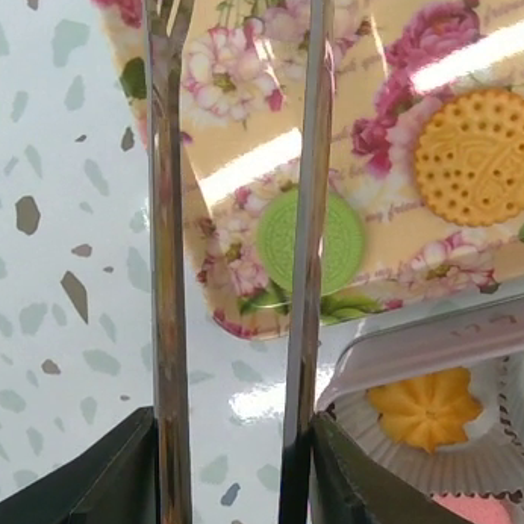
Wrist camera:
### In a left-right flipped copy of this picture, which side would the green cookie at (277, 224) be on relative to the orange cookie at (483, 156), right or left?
right

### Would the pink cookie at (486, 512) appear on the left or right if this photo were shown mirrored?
left

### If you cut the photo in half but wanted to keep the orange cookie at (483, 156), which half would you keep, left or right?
right

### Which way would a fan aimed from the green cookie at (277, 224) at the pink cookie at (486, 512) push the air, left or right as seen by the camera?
right

